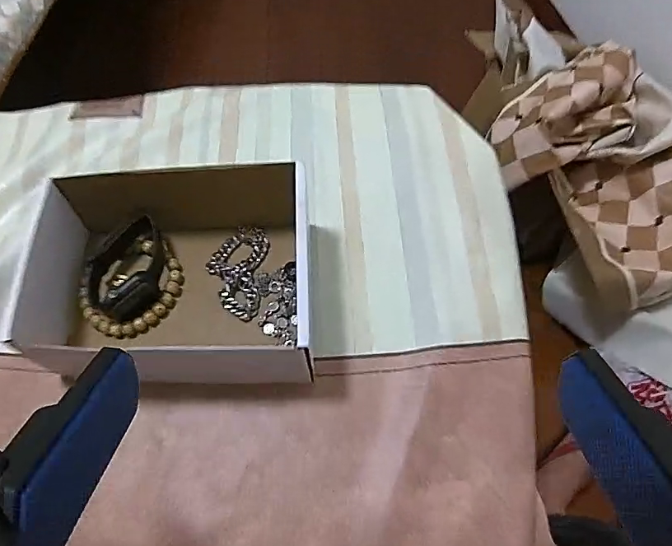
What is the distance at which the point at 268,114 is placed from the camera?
1.362 ft

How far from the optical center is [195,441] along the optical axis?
29.8 cm

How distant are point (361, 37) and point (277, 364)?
107.0 centimetres

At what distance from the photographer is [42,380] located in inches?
12.28

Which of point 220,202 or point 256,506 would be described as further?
point 220,202

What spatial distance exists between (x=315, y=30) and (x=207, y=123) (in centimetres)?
88.7

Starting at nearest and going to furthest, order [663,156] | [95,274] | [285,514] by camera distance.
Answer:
[285,514] → [95,274] → [663,156]

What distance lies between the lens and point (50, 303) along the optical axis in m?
0.30

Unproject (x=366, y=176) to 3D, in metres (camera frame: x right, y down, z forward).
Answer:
(0.023, -0.073, 0.383)

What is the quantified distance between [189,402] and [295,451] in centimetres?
7.4

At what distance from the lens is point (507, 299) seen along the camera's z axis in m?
0.34

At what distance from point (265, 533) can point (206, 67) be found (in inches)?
42.36

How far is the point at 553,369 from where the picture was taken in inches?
29.91

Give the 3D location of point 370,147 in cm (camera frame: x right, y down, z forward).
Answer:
(2.7, -9.9, 39.4)

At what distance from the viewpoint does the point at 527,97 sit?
0.71 m

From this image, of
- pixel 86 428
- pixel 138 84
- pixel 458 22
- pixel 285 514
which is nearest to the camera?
pixel 86 428

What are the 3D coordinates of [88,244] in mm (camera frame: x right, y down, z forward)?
(-189, -18, 357)

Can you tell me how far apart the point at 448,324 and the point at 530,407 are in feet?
0.26

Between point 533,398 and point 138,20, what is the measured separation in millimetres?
1359

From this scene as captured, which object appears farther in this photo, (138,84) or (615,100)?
(138,84)

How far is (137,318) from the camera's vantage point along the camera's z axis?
1.064ft

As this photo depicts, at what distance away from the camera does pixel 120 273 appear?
13.71 inches

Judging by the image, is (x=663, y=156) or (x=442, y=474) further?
(x=663, y=156)
